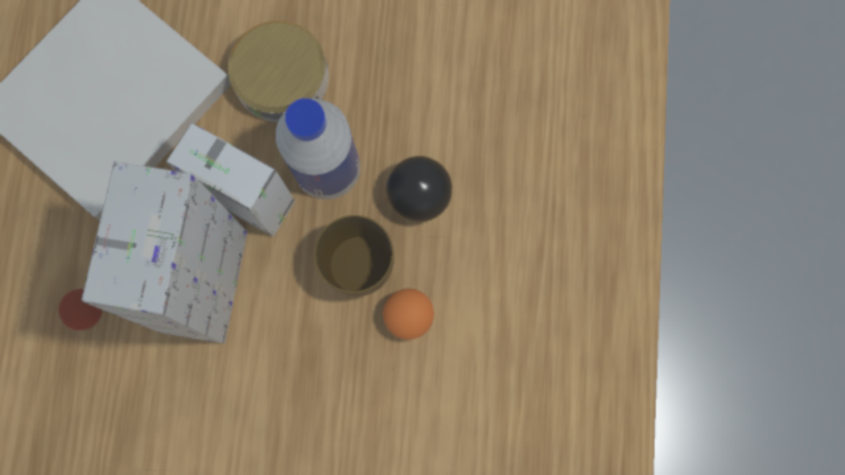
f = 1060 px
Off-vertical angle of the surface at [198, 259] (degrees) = 0
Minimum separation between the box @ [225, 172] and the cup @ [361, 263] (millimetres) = 47
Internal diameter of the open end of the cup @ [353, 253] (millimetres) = 62
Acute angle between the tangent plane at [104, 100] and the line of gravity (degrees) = 90
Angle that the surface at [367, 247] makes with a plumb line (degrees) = 89
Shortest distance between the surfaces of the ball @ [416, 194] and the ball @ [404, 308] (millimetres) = 57
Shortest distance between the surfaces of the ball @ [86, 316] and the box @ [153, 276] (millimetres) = 50
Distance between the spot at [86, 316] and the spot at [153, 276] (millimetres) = 198
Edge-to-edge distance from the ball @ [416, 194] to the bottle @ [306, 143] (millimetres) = 29
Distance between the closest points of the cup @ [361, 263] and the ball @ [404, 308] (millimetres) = 10
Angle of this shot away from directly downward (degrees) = 12
